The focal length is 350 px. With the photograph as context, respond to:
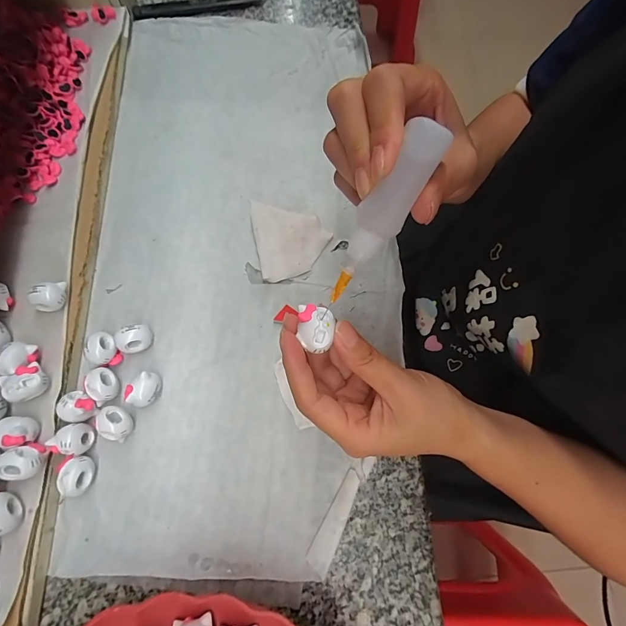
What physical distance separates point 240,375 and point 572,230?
24.5cm

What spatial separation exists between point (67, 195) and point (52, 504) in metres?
0.24

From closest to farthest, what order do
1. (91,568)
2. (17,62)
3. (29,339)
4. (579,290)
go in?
1. (579,290)
2. (91,568)
3. (29,339)
4. (17,62)

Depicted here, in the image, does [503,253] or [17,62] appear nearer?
[503,253]

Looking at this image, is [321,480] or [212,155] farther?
[212,155]

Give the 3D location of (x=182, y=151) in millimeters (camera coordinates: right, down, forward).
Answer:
(-123, -152, 338)

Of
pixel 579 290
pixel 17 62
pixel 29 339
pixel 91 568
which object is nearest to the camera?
pixel 579 290

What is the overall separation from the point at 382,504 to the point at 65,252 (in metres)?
0.32

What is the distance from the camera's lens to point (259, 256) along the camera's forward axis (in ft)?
0.98

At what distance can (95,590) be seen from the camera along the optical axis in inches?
9.31

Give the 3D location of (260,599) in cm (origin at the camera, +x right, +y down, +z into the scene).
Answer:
(-3.5, 19.0, 23.3)

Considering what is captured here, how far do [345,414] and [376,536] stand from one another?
12.2 cm

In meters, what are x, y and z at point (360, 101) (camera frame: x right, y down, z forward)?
(0.020, -0.092, 0.154)

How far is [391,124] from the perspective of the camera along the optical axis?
5.80 inches

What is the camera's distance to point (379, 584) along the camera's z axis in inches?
9.37

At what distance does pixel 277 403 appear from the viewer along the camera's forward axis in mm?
269

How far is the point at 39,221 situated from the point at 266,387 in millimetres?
238

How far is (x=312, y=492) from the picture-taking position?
25.1cm

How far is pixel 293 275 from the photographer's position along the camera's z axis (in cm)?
30.1

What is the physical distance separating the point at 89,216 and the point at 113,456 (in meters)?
0.19

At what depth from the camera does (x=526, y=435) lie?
22.8cm

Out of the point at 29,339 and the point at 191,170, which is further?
the point at 191,170

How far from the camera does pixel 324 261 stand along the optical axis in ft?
1.01
